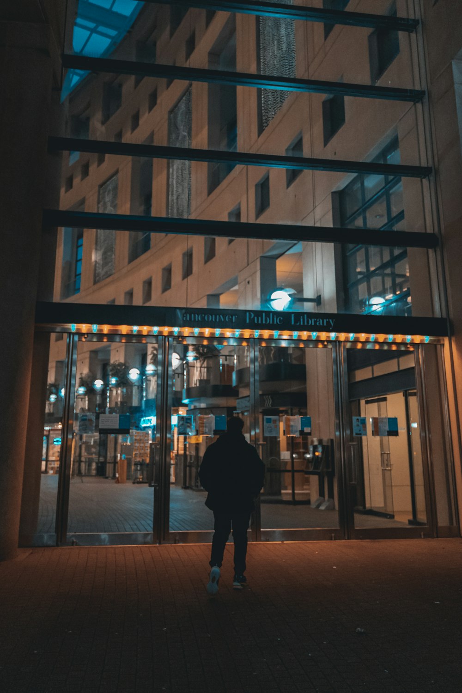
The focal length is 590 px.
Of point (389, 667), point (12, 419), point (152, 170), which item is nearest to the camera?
point (389, 667)

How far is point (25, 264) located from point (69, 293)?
40.9 inches

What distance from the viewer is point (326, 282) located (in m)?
10.6

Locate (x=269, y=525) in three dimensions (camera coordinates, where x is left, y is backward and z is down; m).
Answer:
(-0.62, -9.43, 2.87)

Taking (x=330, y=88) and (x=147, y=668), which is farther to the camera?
(x=330, y=88)

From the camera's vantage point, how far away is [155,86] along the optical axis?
11648mm

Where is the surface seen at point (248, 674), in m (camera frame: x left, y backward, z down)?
(-0.12, -3.94, 2.19)

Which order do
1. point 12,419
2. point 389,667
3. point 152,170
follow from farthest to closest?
point 152,170 → point 12,419 → point 389,667

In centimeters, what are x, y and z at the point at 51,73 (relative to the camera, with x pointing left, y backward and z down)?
(285, -938, -435)

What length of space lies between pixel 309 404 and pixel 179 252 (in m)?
3.48

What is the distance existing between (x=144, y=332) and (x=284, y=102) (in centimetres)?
619

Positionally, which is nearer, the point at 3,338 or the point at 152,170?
the point at 3,338

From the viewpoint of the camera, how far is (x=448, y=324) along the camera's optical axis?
10.1 metres

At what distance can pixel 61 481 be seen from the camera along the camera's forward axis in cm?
880

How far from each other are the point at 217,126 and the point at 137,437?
620cm

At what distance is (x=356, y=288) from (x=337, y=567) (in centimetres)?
534

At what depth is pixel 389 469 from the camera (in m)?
10.1

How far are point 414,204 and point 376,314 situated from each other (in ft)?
7.23

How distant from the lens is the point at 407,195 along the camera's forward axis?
427 inches

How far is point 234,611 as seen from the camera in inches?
212

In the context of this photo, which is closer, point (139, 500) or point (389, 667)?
point (389, 667)

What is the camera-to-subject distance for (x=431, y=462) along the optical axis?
9.77 m

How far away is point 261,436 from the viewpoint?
9.66 meters
